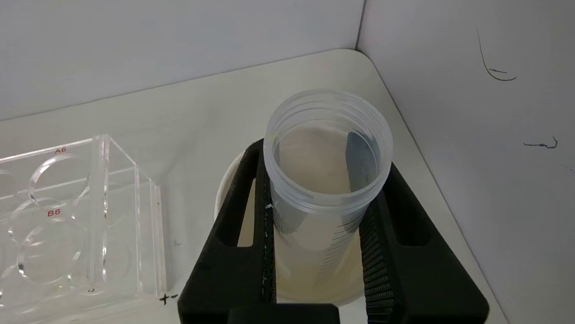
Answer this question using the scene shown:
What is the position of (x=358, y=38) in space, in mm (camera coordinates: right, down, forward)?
(66, -115, 299)

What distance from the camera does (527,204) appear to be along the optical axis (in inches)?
6.09

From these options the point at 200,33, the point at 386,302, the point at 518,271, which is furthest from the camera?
the point at 200,33

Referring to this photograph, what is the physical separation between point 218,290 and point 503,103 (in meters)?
0.155

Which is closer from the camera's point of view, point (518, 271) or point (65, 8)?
point (518, 271)

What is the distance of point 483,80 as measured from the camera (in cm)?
16.2

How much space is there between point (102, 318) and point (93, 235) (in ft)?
0.262

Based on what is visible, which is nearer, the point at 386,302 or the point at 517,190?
the point at 386,302

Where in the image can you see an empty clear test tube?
(328, 153)

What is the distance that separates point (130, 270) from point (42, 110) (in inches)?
6.85

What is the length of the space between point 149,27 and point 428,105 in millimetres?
205

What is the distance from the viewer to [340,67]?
0.290m

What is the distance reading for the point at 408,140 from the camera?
25.0 centimetres

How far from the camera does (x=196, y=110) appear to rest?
0.272 meters

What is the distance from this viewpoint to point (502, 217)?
17.4cm

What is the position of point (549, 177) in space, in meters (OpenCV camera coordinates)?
(0.113, 0.007, 0.139)

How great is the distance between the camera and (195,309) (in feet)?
0.214

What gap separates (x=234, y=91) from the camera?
28.0 cm
